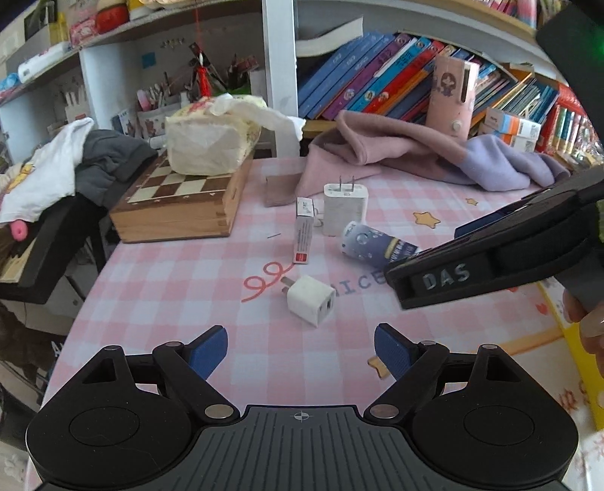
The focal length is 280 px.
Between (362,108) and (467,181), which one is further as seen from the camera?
(362,108)

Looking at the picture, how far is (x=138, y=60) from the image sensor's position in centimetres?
51.6

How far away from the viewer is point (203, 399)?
6.4cm

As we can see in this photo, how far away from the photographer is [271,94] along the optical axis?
1.261 feet

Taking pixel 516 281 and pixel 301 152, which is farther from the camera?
pixel 301 152

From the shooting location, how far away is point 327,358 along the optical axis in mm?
198

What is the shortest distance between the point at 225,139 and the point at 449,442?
1.005ft

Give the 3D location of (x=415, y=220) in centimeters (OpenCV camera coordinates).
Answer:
(13.5, -4.9, 32.0)

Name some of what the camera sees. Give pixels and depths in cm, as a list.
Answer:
- narrow white carton (304, 230): 24.4 cm
- small white plug adapter (310, 299): 20.7 cm
- pink checked table mat (170, 287): 25.0 cm
- bookshelf (396, 76): 42.4 cm
- tall white charger (344, 209): 27.6 cm
- tissue pack (211, 140): 27.3 cm

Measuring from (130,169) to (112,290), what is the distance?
0.26 meters

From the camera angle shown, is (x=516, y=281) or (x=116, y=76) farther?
(x=116, y=76)

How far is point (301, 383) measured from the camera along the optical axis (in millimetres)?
184

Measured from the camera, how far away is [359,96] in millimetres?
458

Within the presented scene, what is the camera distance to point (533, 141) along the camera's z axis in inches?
16.84

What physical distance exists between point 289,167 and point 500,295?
0.34 meters

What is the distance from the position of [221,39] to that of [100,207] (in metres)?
0.50

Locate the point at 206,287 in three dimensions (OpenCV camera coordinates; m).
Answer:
(-0.090, 0.024, 0.251)

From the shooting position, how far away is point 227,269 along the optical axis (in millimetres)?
266
